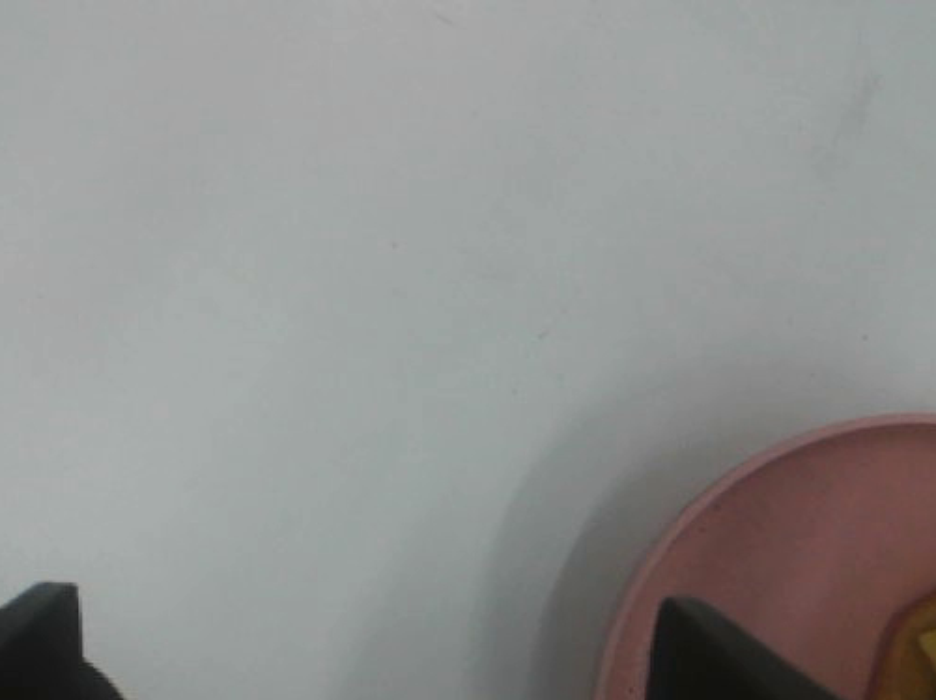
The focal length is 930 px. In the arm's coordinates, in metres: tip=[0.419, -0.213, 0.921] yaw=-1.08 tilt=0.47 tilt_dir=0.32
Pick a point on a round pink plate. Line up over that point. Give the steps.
Round pink plate: at (845, 523)
Spot straight below the gripper: (314, 568)
Offset right in the picture ≈ 0.170 m
Offset up in the picture ≈ 0.016 m
Picture right, in the arm's axes = (cos(yaw), sin(yaw)) = (cos(-1.08), sin(-1.08)) = (0.471, -0.882)
Picture up, in the arm's axes = (-sin(yaw), cos(yaw)) = (0.882, 0.471)
Move = offset right × picture right + offset up × picture up = 0.170 × (0.471, -0.882) + 0.016 × (0.882, 0.471) = (0.094, -0.142) m
New position = tip + move = (0.419, -0.213) + (0.094, -0.142) = (0.513, -0.355) m
Distance to move = √(0.094² + (-0.142)²) = 0.170 m
Lined up already (within 0.02 m)? 0.170 ≥ 0.02, so no
